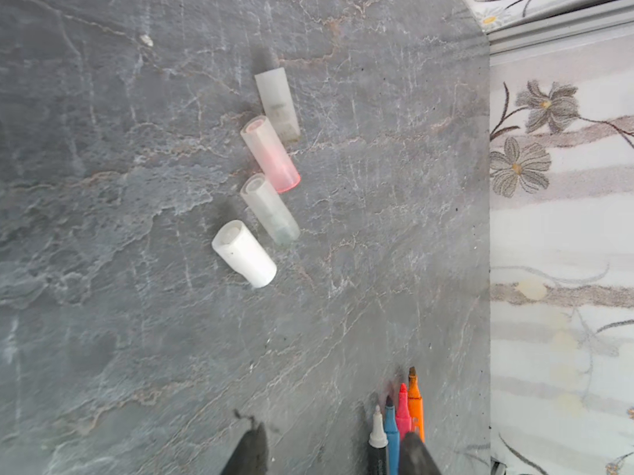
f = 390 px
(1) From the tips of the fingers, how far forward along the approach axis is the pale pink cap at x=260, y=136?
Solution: Roughly 12.3 cm
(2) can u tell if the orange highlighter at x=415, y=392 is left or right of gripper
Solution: Right
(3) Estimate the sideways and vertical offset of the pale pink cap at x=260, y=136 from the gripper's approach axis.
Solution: 3.3 cm to the left and 3.9 cm up
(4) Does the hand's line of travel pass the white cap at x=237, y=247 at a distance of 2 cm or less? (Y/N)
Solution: N
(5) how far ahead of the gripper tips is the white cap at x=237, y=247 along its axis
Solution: Roughly 8.8 cm
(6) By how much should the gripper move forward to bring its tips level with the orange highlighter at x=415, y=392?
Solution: Roughly 18.6 cm
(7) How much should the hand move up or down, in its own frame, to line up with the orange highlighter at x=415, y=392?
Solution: 19.5 cm down
